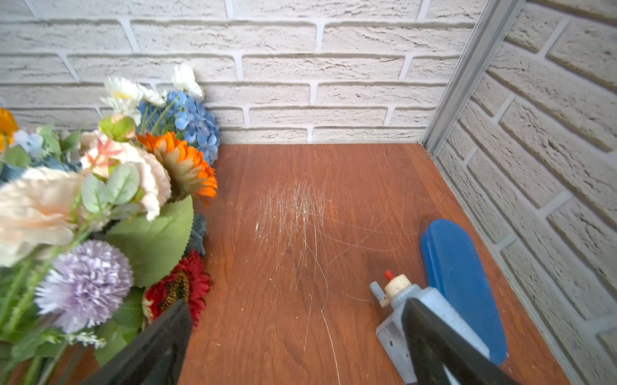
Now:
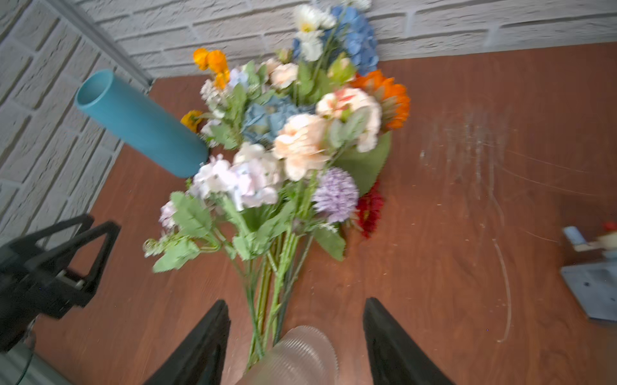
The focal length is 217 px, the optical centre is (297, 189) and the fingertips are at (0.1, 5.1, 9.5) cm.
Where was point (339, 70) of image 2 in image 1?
[110, 122]
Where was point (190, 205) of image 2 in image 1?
out of view
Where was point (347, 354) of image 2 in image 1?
out of view
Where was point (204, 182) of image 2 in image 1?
out of view
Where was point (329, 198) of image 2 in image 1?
[60, 288]
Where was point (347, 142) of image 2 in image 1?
[118, 207]
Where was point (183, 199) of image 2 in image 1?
out of view
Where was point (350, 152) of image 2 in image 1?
[137, 221]
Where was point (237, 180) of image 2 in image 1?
out of view
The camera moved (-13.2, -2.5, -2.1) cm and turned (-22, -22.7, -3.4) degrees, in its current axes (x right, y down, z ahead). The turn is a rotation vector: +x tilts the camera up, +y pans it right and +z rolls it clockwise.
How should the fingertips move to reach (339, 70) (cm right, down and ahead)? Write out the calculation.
Match in image 1: (110, 122)
Lens distortion: small
Corrected for the turn = (110, 122) rotated by (22, 22.7, 3.4) degrees = (212, 34)
Parallax in x = 212 - 339 = -127 px
Pixels from centre = 212 - 297 = -85 px
Depth = (focal length · move right - pixels from centre · move ahead) / parallax = (217 · (-13.2) - (-85) · (-2.1)) / (-127) = (-2864.4 - 178.5) / (-127) = -3042.9 / (-127) = 24.0 cm
Right of the camera ≈ 4.6 cm
Down from the camera ≈ -12.4 cm
From the fingertips = (right, down, depth) - fingertips = (4.6, -12.4, 24.0) - (0.1, 5.1, 9.5) = (4.5, -17.5, 14.5) cm
Between the fingers? no
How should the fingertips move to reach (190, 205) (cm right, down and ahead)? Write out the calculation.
Match in image 1: out of view, so can't triangulate
Estimated depth ≈ 27.5 cm
Right of the camera = (x - centre x) · depth / focal length = (190 - 297) · 27.5 / 217 = -13.6 cm
Down from the camera = (y - centre y) · depth / focal length = (205 - 189) · 27.5 / 217 = 2.0 cm
From the fingertips = (right, down, depth) - fingertips = (-13.6, 2.0, 27.5) - (0.1, 5.1, 9.5) = (-13.7, -3.1, 18.0) cm
Between the fingers? no
